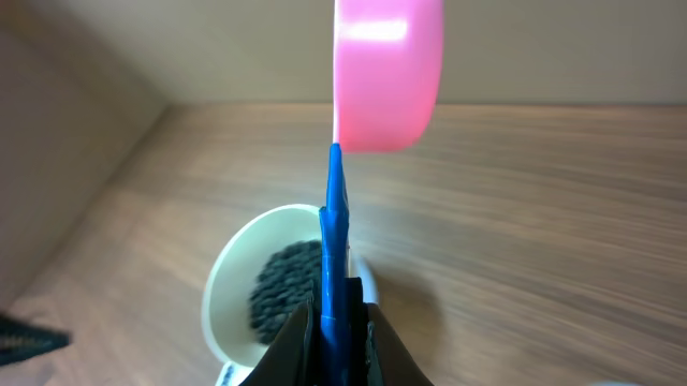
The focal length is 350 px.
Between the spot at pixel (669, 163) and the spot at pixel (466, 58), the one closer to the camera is the spot at pixel (669, 163).
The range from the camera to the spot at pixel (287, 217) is 396 mm.
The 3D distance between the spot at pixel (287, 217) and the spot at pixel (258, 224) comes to 36 mm.
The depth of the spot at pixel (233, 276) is 398 mm.
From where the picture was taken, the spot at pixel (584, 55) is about 352 mm away.
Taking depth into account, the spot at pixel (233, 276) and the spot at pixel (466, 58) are 378 mm apart.
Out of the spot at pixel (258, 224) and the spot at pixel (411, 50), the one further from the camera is the spot at pixel (258, 224).
